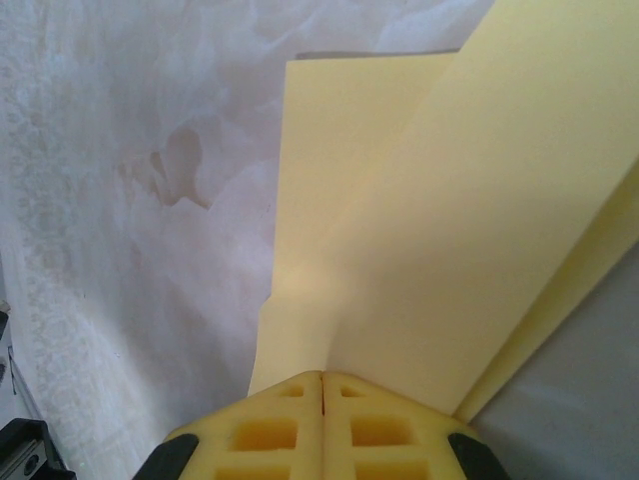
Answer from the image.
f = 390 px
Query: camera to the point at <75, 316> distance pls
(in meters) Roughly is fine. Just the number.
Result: 0.27
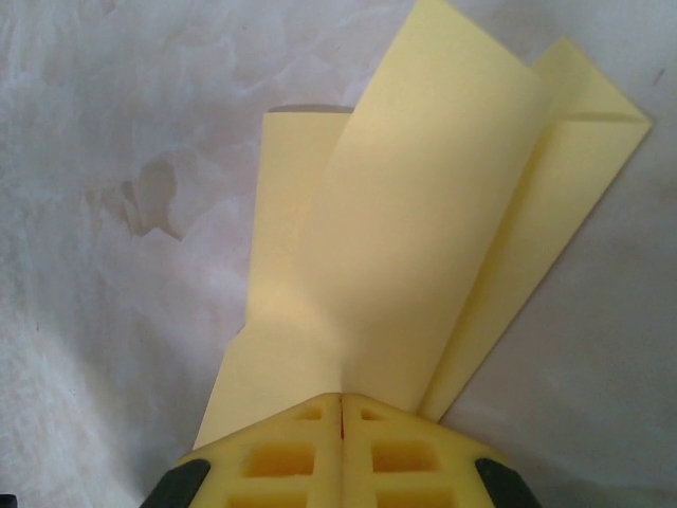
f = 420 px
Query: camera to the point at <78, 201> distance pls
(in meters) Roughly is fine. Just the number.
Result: 0.19
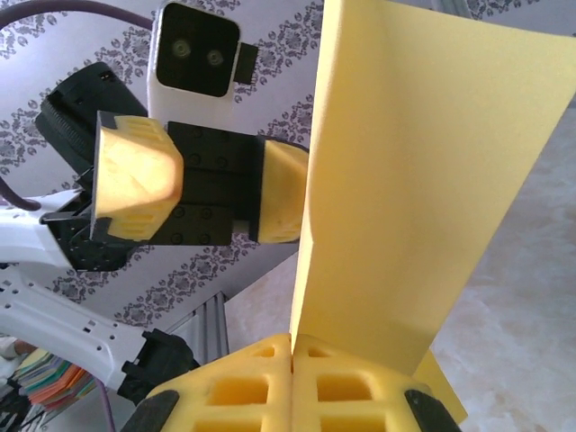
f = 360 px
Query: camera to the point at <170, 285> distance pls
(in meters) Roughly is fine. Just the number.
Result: 0.76
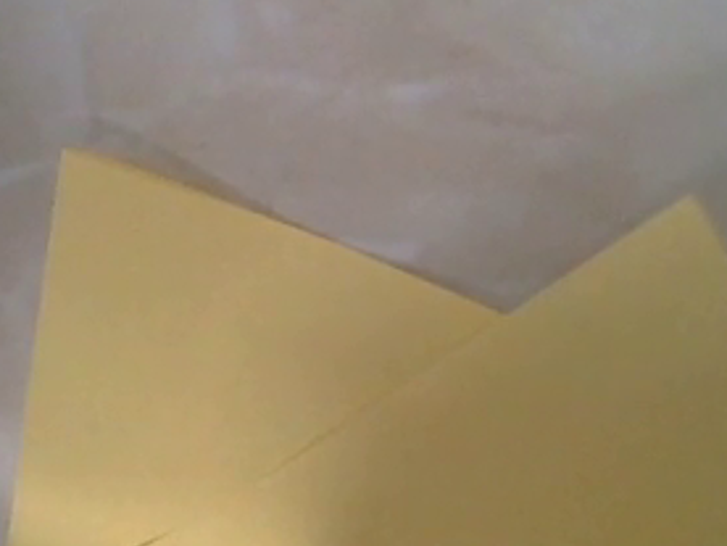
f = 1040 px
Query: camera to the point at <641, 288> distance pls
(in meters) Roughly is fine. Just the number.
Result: 0.07
